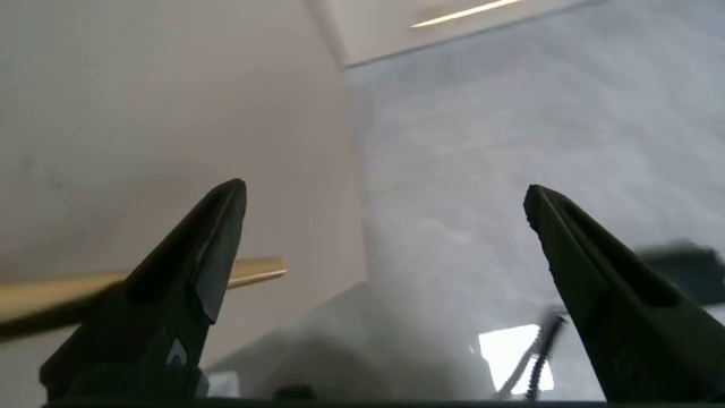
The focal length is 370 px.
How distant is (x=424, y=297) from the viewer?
0.727m

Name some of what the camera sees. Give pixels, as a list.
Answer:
- handle (57, 295)

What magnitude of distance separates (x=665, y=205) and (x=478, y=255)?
349mm

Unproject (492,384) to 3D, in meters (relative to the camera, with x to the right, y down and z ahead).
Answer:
(0.244, 0.339, 0.692)

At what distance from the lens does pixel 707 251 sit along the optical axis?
25.79 inches

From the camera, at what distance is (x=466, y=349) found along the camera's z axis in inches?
27.75

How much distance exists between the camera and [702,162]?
68.2 centimetres

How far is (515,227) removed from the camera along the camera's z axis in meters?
0.714

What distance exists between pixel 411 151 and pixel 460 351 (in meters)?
0.402

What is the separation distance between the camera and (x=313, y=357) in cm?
75.1

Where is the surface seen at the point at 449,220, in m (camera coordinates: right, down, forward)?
(0.173, 0.034, 0.736)

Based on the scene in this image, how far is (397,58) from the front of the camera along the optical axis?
2.563 feet

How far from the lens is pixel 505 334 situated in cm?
69.7

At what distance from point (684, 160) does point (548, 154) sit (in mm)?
238

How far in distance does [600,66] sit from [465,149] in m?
0.311
